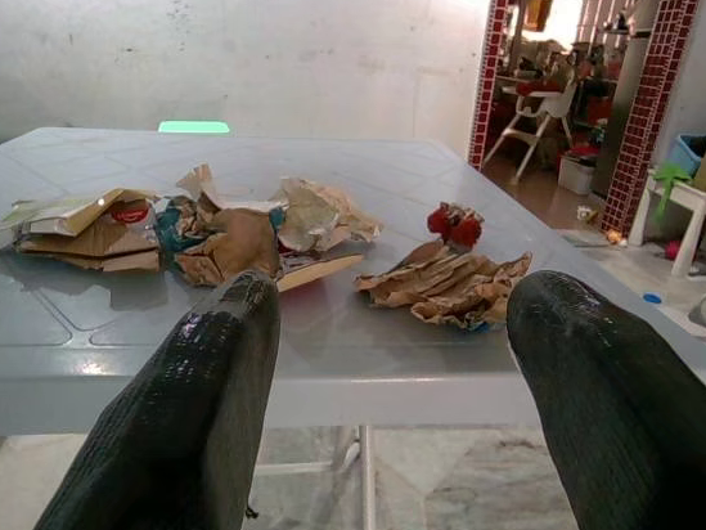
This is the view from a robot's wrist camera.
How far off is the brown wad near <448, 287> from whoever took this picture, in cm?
40.6 cm

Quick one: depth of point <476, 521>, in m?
1.075 m

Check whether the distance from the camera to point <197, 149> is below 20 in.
Nope

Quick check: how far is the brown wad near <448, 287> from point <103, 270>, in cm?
26.5 cm

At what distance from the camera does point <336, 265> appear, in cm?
39.9 cm

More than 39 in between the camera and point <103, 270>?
Nope

